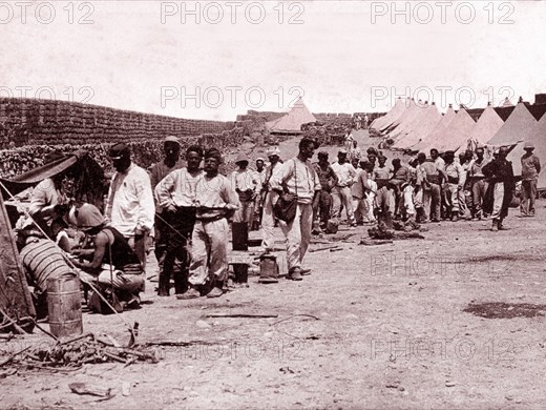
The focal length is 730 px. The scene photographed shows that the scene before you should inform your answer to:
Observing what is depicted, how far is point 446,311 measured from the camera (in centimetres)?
778

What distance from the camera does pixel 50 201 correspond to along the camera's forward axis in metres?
7.90

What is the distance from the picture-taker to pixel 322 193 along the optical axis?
15320mm

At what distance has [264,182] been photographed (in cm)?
1512

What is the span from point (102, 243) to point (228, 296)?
1.75 m

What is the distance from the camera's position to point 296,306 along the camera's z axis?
26.3 feet

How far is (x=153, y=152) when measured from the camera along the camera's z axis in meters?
22.1

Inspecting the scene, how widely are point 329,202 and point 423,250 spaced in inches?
137

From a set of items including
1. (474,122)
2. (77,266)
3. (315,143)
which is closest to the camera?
(77,266)

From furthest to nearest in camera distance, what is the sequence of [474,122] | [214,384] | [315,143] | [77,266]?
[474,122]
[315,143]
[77,266]
[214,384]

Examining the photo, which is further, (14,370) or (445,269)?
(445,269)

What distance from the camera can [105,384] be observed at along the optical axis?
521cm

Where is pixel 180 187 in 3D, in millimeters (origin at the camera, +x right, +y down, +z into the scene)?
(-1095, -204, 8588)

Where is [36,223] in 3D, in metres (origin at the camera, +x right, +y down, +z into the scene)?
(-2.33, 0.18, 7.17)

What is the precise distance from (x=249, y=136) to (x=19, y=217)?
44356mm

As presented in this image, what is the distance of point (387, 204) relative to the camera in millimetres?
16144

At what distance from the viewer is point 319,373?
569cm

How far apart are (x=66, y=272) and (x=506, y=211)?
10806 mm

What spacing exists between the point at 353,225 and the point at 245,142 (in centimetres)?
3319

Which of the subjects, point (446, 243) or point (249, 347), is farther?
point (446, 243)

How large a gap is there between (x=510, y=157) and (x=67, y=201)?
65.6 ft

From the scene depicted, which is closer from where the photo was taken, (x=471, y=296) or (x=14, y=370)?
(x=14, y=370)

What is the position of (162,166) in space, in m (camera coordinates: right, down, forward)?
(-1.46, -0.50, 9.60)
